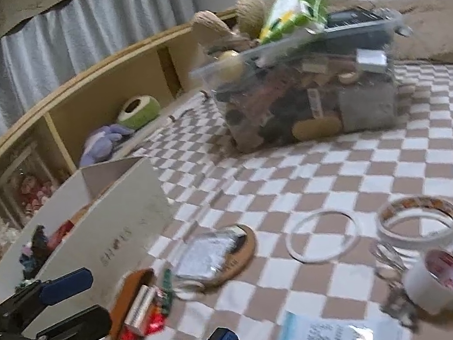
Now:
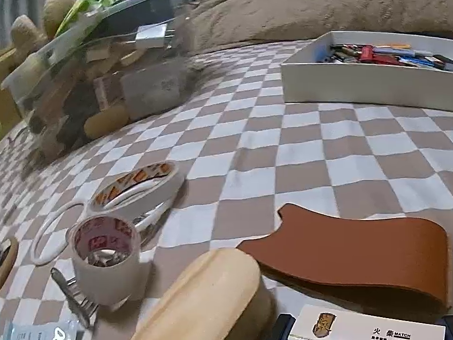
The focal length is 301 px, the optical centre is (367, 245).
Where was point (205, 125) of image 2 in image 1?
[444, 161]
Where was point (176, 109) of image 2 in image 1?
[396, 132]
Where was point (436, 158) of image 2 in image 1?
out of view
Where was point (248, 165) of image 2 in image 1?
out of view
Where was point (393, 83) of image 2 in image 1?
out of view
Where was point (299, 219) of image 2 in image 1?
out of view
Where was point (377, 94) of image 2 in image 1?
out of view
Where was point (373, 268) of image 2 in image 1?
out of view
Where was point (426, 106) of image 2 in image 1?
out of view
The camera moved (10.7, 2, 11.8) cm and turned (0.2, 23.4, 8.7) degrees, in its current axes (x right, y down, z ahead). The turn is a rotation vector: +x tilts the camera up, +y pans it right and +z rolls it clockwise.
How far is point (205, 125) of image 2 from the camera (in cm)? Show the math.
In image 1: (444, 161)
Lens distortion: too large to triangulate
Depth ≈ 28.5 cm
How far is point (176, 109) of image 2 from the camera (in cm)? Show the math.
In image 1: (396, 132)
Lens distortion: too large to triangulate
Depth ≈ 33.8 cm
